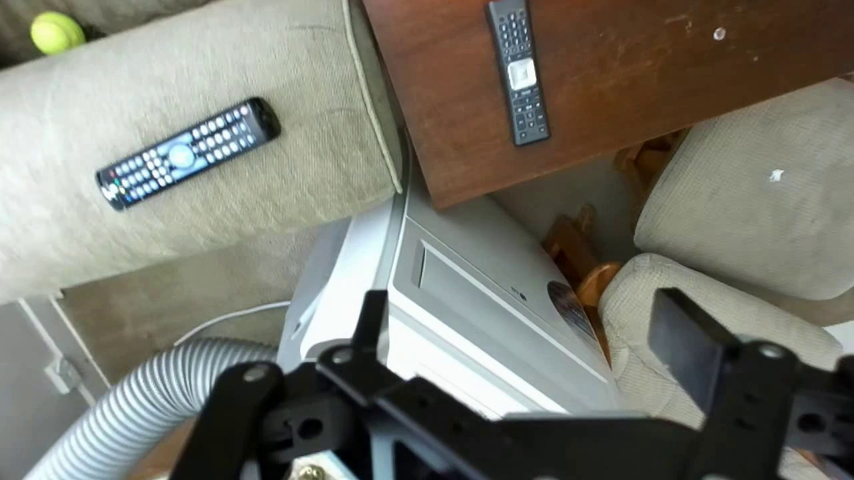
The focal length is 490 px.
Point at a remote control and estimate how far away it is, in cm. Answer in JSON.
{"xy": [241, 127], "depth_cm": 50.7}
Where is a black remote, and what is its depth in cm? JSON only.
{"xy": [511, 24], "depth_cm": 61.0}
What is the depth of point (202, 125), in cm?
51.2
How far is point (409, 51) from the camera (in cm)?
63.7
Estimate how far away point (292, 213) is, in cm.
58.6
